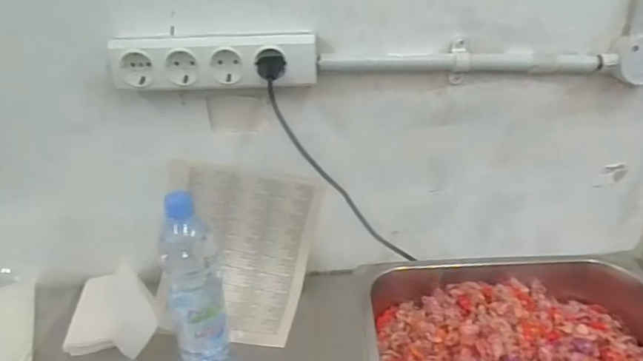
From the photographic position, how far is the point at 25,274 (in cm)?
81.4

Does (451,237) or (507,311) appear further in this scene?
(451,237)

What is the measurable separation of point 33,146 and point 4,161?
48 millimetres

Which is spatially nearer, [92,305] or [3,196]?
[92,305]

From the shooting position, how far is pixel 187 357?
651 mm

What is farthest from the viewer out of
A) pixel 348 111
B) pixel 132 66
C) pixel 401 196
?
pixel 401 196

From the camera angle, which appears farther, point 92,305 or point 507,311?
point 92,305

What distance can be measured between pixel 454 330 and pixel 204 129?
15.83 inches

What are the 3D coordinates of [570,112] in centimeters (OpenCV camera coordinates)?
(34.5, -9.5, 70.8)

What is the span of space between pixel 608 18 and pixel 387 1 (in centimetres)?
28.5

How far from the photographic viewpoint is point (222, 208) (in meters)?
0.75

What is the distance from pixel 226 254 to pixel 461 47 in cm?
45.6

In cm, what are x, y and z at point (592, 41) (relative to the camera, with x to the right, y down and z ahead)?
(34.9, -17.9, 65.5)

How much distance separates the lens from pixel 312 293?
81.6 cm

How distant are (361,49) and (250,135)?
189 mm

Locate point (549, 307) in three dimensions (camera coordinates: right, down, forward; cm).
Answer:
(25.0, 13.9, 56.0)

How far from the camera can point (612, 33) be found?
653 millimetres

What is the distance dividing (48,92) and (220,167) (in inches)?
14.02

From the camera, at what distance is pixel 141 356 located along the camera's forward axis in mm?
685

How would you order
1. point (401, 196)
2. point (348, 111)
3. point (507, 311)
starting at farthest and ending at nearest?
point (401, 196) > point (348, 111) > point (507, 311)

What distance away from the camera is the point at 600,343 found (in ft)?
1.71

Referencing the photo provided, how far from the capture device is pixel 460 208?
784 millimetres

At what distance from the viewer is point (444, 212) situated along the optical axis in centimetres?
78.6
